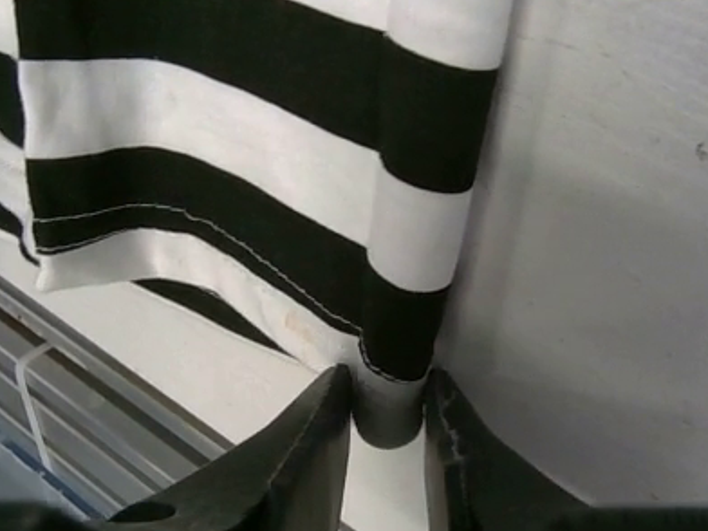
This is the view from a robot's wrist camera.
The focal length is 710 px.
Question: So how far away from us is the surface at column 311, row 181 in this picture?
[a] 138 mm
[b] 67 mm
[c] 32 mm
Answer: a

Question: What's the distance between the surface at column 372, row 55 and the surface at column 214, row 360?
[a] 162 mm
[b] 363 mm
[c] 242 mm
[d] 108 mm
Answer: d

Question: Does the surface at column 604, row 439 lie farther from the camera than the surface at column 214, row 360?
[a] No
[b] Yes
Answer: a

Question: How far into the scene is the surface at column 667, row 315, counting from the camera?
[a] 110 mm
[b] 68 mm
Answer: a

Question: In terms of distance to the camera, which is greater: the surface at column 372, row 55 or the surface at column 490, row 396?
[a] the surface at column 372, row 55
[b] the surface at column 490, row 396
Answer: b

Question: Can you estimate how far the surface at column 490, row 396 is from the surface at column 548, row 331?
[a] 47 mm
[b] 97 mm
[c] 11 mm
[d] 22 mm
Answer: d

Question: depth from camera for the surface at column 548, row 331
[a] 125 mm
[b] 57 mm
Answer: a

Question: I'd like to know the distance between the surface at column 667, row 315 and the surface at column 604, row 439.
[a] 14 mm
[b] 31 mm
[c] 6 mm
[d] 67 mm
Answer: b

